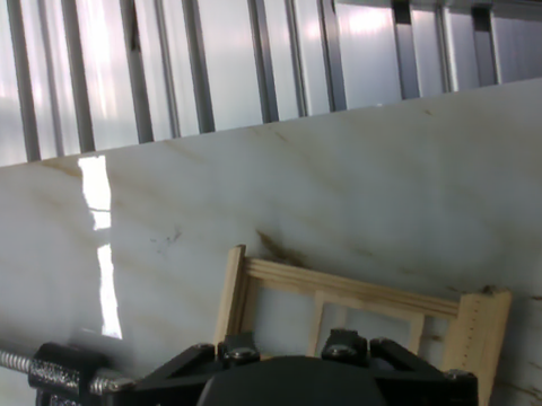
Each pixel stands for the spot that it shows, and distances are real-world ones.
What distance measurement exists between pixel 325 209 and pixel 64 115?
0.176 metres

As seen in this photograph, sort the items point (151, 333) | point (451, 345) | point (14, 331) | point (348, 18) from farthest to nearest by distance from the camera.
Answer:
point (14, 331), point (151, 333), point (348, 18), point (451, 345)

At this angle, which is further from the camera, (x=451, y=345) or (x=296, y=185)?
(x=296, y=185)

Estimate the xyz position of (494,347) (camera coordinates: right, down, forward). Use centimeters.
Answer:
(10.9, 7.1, 24.5)

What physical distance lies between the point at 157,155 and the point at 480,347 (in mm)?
210

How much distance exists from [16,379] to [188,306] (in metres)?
0.133

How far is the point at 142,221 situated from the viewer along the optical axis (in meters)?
0.319

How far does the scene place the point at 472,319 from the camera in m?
0.252

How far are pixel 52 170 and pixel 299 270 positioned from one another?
0.173 metres

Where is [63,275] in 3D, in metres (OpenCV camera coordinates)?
(-0.132, 0.046, 0.335)

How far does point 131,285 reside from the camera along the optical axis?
32.3cm

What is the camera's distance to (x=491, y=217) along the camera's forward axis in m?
0.265

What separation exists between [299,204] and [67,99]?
6.42 inches

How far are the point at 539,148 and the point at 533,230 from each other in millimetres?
43

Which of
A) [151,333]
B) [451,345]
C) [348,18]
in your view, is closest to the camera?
[451,345]

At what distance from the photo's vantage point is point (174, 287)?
315 mm

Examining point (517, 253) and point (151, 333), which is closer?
point (517, 253)

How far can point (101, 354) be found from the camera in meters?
0.326

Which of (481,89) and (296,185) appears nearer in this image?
(481,89)

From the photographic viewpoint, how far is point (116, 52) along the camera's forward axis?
319 mm

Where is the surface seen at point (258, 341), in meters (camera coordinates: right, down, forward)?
(-0.007, 0.080, 0.299)

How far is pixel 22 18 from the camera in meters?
0.336

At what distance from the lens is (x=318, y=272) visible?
0.276 m
